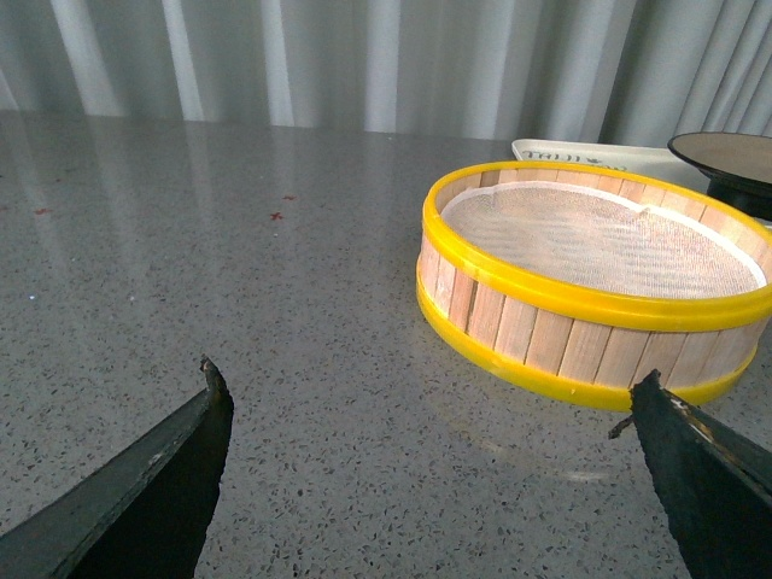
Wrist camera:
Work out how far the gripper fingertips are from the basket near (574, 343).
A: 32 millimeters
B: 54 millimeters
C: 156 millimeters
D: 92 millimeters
C: 156 millimeters
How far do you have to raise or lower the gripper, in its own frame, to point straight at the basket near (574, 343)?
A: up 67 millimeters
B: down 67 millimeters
B: down 67 millimeters
